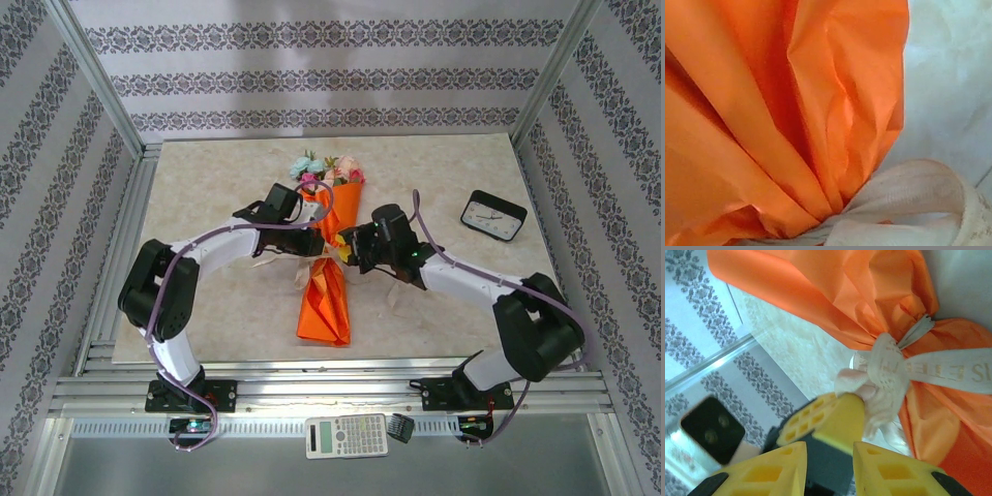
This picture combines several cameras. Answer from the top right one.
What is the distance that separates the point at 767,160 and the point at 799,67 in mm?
26

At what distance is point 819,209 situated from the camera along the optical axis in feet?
0.402

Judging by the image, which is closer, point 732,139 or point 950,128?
point 732,139

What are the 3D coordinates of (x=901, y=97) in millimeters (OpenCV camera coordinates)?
(24, -8, 140)

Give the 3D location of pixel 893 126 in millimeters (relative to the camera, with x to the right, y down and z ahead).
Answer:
(22, 1, 142)

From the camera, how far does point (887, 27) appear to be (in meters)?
0.138

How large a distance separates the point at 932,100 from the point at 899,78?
2.64 inches

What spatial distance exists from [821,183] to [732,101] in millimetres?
36

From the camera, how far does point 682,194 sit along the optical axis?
113 mm

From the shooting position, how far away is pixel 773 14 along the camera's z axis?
11.8cm

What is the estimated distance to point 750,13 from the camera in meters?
0.114

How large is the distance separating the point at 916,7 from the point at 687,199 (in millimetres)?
137

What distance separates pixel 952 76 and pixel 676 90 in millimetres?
140

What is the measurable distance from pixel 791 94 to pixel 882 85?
0.095ft

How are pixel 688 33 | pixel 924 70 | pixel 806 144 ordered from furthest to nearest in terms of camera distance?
pixel 924 70, pixel 806 144, pixel 688 33

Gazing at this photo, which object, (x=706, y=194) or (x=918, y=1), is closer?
(x=706, y=194)

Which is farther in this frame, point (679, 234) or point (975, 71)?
point (975, 71)

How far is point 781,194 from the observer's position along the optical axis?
11.5 cm

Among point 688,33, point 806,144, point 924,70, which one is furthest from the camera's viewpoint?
point 924,70

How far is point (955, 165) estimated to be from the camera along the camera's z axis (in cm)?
20.2

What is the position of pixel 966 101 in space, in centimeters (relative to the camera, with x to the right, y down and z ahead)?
(6.8, -1.1, 20.8)

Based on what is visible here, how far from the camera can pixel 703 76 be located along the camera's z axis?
3.99 inches

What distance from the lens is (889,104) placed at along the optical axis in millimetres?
132
